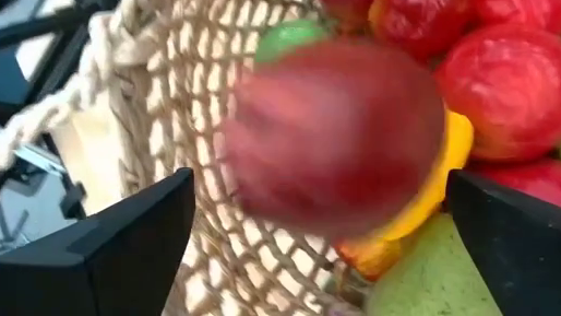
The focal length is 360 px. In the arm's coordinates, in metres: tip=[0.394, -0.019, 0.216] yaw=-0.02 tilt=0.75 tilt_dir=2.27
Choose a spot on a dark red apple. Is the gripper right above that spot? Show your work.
Dark red apple: pixel (301, 152)
Spot straight below the gripper: (344, 181)
Offset right in the picture ≈ -0.012 m
Offset up in the picture ≈ 0.010 m
Picture right, in the arm's axes = (cos(yaw), sin(yaw)) = (cos(-0.02), sin(-0.02)) = (1.000, -0.020)
Picture up, in the arm's axes = (-sin(yaw), cos(yaw)) = (0.020, 1.000)
Move = offset right × picture right + offset up × picture up = -0.012 × (1.000, -0.020) + 0.010 × (0.020, 1.000) = (-0.012, 0.010) m
Goal = tip + move = (0.394, -0.019) + (-0.012, 0.010) = (0.382, -0.009) m
Distance to move = √((-0.012)² + 0.010²) = 0.016 m
Lined up (within 0.02 m)? 0.016 < 0.02, so yes
